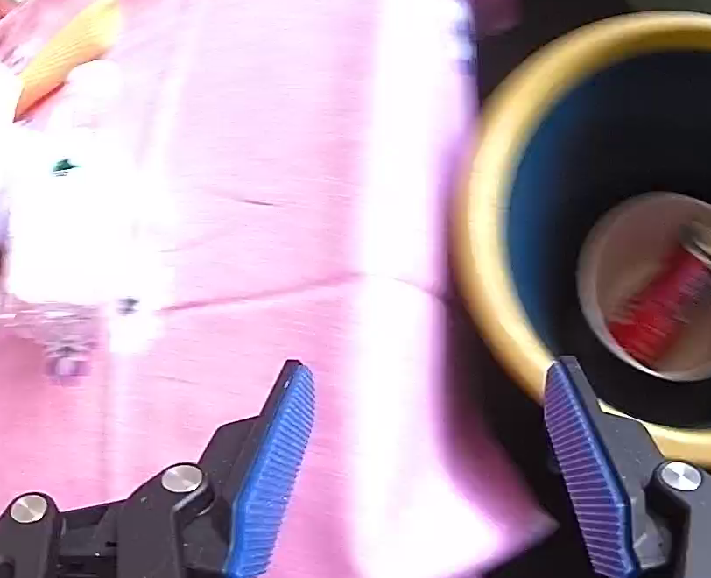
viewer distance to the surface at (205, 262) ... 10.1 inches
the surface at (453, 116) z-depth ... 10.9 inches
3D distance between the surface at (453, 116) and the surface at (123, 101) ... 9.3 inches
